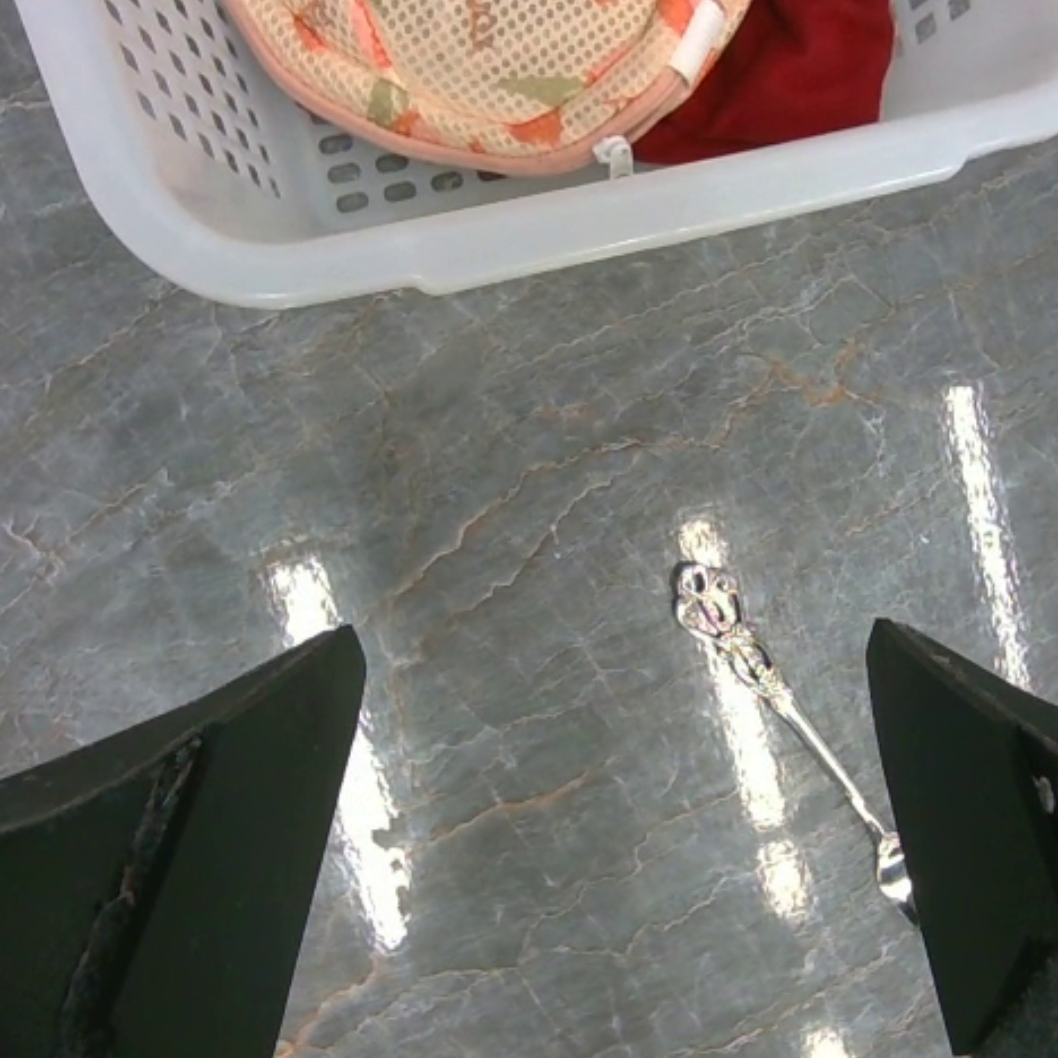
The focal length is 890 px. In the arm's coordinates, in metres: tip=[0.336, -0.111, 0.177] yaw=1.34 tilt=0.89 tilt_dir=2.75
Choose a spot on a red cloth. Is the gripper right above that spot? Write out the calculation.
Red cloth: pixel (803, 64)
Going straight down, the gripper lands at: (526, 588)
Offset right in the image ≈ 0.081 m
Offset up in the image ≈ 0.164 m
Image right, in the arm's axes = (cos(yaw), sin(yaw)) = (cos(1.34), sin(1.34)) = (0.229, 0.973)
Image up, in the arm's axes = (-sin(yaw), cos(yaw)) = (-0.973, 0.229)
Move = offset right · image right + offset up · image up = 0.081 · (0.229, 0.973) + 0.164 · (-0.973, 0.229) = (-0.141, 0.116) m
New position = tip + move = (0.336, -0.111) + (-0.141, 0.116) = (0.195, 0.005) m
Length of the move = √((-0.141)² + 0.116²) = 0.183 m
Lined up (within 0.02 m)? 0.183 ≥ 0.02, so no
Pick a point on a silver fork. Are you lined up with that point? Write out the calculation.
Silver fork: pixel (708, 600)
Going straight down, the gripper lands at: (526, 588)
Offset right in the image ≈ 0.067 m
Offset up in the image ≈ -0.005 m
Image right, in the arm's axes = (cos(yaw), sin(yaw)) = (cos(1.34), sin(1.34)) = (0.229, 0.973)
Image up, in the arm's axes = (-sin(yaw), cos(yaw)) = (-0.973, 0.229)
Move = offset right · image right + offset up · image up = 0.067 · (0.229, 0.973) + (-0.005) · (-0.973, 0.229) = (0.020, 0.064) m
New position = tip + move = (0.336, -0.111) + (0.020, 0.064) = (0.356, -0.047) m
Length of the move = √(0.020² + 0.064²) = 0.067 m
Lined up (within 0.02 m)? 0.067 ≥ 0.02, so no
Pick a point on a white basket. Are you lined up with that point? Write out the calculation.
White basket: pixel (240, 195)
Going straight down, the gripper lands at: (526, 588)
Offset right in the image ≈ -0.081 m
Offset up in the image ≈ 0.109 m
Image right, in the arm's axes = (cos(yaw), sin(yaw)) = (cos(1.34), sin(1.34)) = (0.229, 0.973)
Image up, in the arm's axes = (-sin(yaw), cos(yaw)) = (-0.973, 0.229)
Move = offset right · image right + offset up · image up = -0.081 · (0.229, 0.973) + 0.109 · (-0.973, 0.229) = (-0.125, -0.054) m
New position = tip + move = (0.336, -0.111) + (-0.125, -0.054) = (0.211, -0.165) m
Length of the move = √((-0.125)² + (-0.054)²) = 0.136 m
Lined up (within 0.02 m)? 0.136 ≥ 0.02, so no
